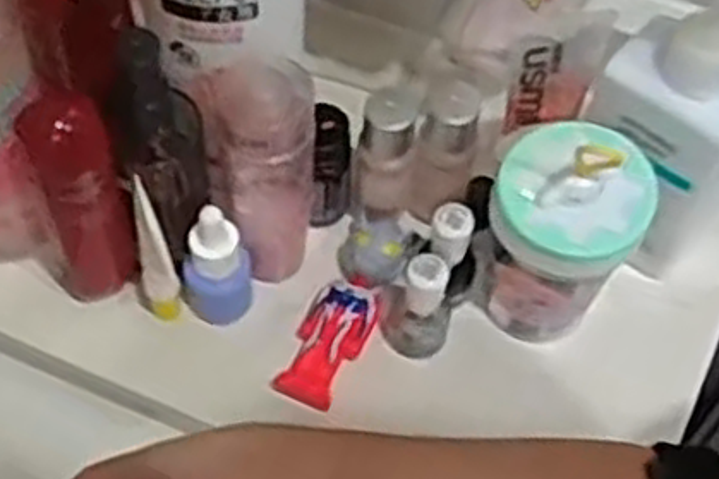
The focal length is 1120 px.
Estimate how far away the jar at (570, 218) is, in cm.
51.8
